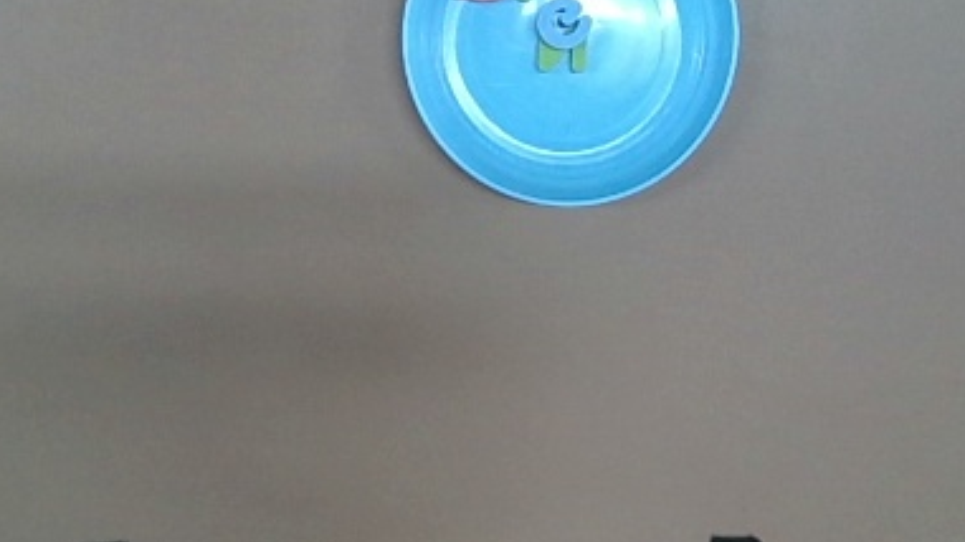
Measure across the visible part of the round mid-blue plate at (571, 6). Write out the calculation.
Actual size ≈ 19.7 cm
Edges: (403, 36), (738, 36)
Size in pixels = 738 - 403 = 335 px
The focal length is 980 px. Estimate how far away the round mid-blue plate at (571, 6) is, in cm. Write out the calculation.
Distance = focal length · actual size / size in pixels = 980 · 19.7 / 335 = 57.6 cm
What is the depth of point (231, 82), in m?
0.61
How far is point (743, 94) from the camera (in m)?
0.60
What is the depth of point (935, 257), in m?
0.61
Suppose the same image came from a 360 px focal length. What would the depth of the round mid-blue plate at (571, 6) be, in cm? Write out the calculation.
Distance = focal length · actual size / size in pixels = 360 · 19.7 / 335 = 21.2 cm
